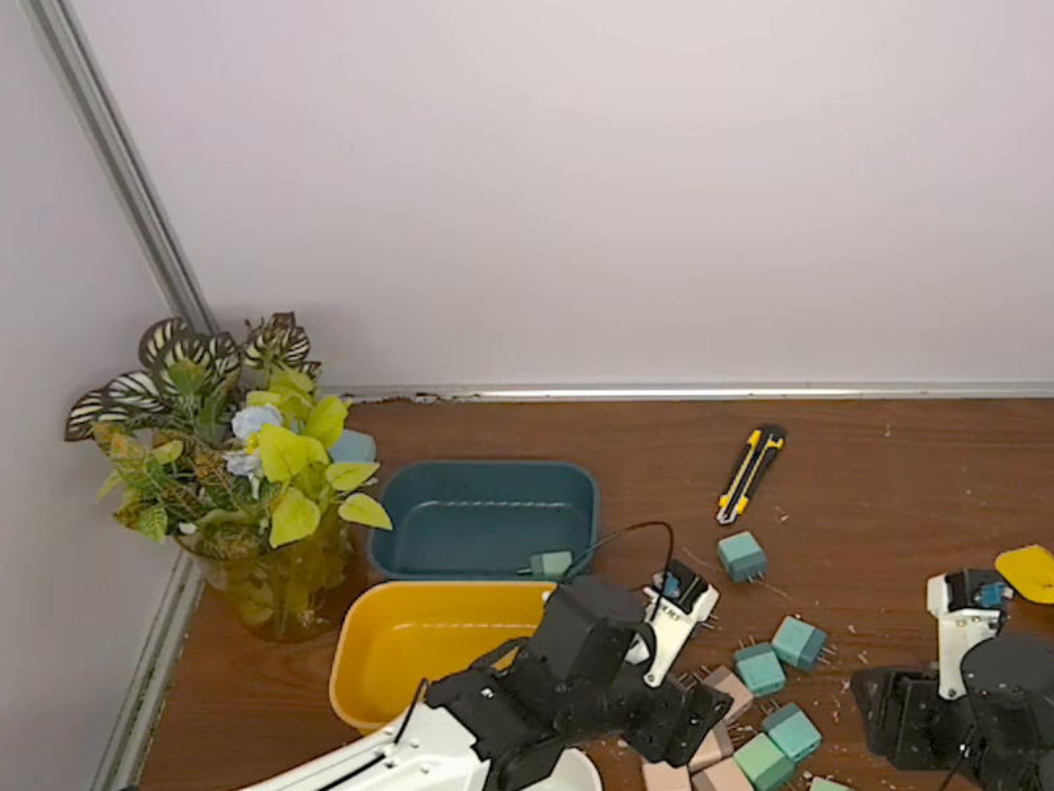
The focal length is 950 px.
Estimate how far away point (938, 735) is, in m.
0.663
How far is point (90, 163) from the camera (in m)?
0.968
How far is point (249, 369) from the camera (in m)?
0.937
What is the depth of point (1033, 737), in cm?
55.6
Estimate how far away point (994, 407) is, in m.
1.226
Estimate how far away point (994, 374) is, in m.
1.212
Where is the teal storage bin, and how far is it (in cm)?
(445, 517), 110.5 cm
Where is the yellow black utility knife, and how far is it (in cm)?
(762, 446), 115.6 cm
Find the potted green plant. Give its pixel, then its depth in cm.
(242, 458), 82.6 cm
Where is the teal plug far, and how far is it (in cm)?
(744, 556), 104.1 cm
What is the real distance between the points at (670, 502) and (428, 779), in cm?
61.1
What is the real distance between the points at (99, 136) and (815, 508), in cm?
85.2
